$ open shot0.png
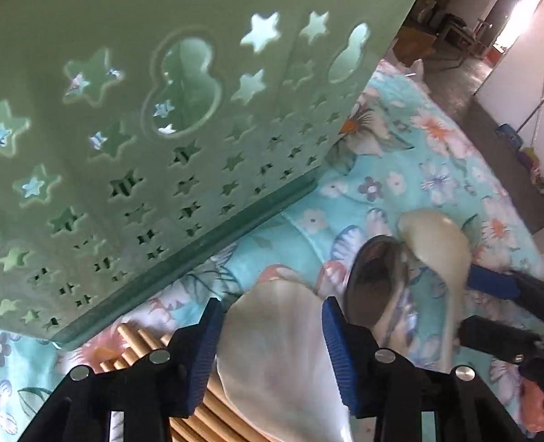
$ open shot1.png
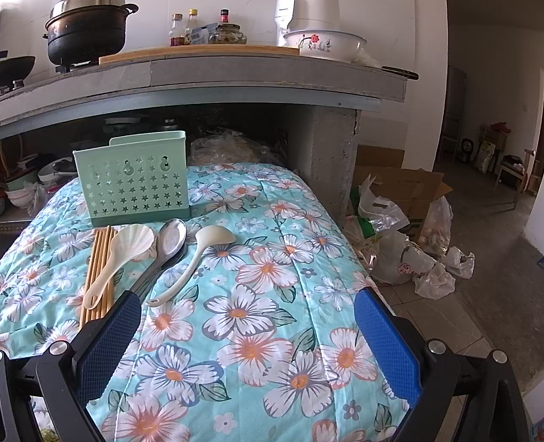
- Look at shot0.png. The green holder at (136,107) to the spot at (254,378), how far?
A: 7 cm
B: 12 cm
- B: 12 cm
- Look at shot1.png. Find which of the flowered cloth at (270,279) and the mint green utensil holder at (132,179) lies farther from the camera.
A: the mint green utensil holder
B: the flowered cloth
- A: the mint green utensil holder
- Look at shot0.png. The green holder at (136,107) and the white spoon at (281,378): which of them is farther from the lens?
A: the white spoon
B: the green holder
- A: the white spoon
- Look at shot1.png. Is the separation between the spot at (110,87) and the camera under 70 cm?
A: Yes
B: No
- A: Yes
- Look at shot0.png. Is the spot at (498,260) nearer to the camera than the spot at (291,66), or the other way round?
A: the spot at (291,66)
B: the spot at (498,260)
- A: the spot at (291,66)
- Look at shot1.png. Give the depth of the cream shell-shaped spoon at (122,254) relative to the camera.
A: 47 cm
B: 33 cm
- B: 33 cm
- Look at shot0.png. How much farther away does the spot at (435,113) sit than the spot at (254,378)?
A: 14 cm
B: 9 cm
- A: 14 cm
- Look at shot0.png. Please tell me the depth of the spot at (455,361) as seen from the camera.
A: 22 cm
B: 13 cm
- B: 13 cm
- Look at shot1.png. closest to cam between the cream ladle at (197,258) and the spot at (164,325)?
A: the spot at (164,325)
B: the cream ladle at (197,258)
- A: the spot at (164,325)
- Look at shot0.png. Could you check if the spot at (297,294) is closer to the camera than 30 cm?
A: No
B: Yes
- B: Yes
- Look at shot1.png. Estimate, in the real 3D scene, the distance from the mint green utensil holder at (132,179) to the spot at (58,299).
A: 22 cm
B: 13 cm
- A: 22 cm
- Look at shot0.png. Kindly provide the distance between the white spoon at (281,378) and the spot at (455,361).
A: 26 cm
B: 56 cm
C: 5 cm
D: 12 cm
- D: 12 cm
